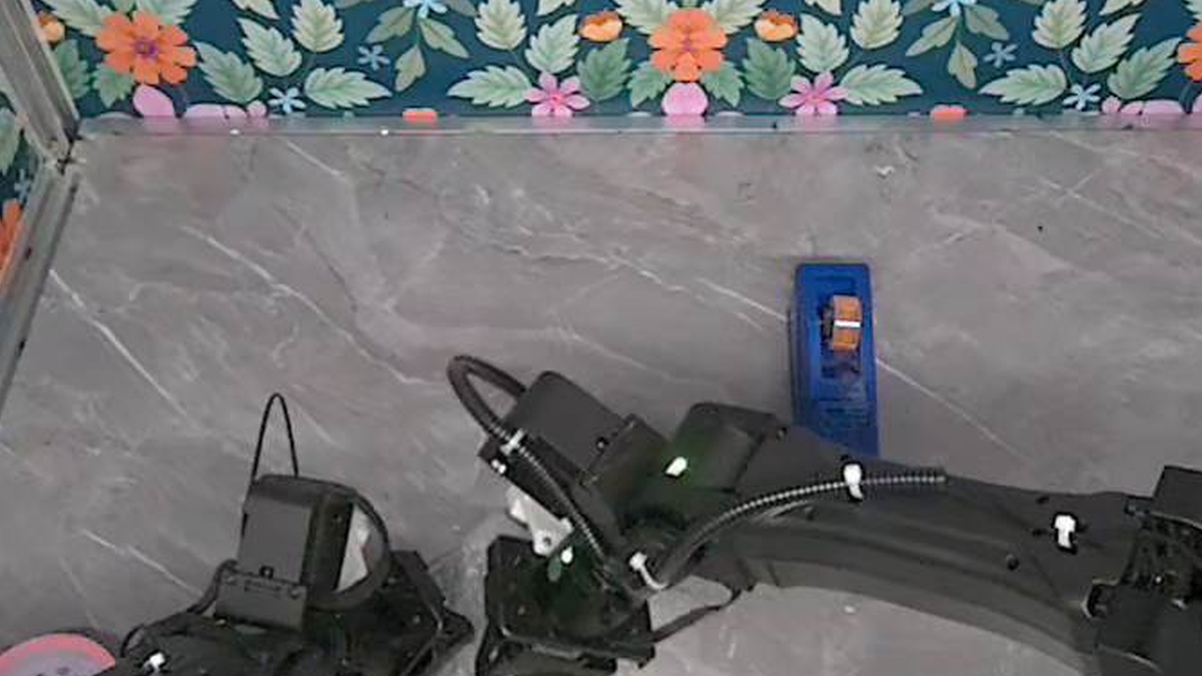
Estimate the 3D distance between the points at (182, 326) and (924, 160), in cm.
66.7
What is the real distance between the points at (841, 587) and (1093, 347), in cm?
57.3
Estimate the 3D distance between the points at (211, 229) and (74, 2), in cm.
23.3
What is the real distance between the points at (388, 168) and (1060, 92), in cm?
63.5
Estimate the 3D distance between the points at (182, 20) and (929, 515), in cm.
86.7
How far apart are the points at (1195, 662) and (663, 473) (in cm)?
25.1
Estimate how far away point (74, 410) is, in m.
1.040
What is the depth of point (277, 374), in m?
1.060
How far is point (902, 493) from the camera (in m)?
0.578
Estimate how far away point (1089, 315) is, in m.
1.092
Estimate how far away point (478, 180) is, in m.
1.187
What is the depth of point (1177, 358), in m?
1.074
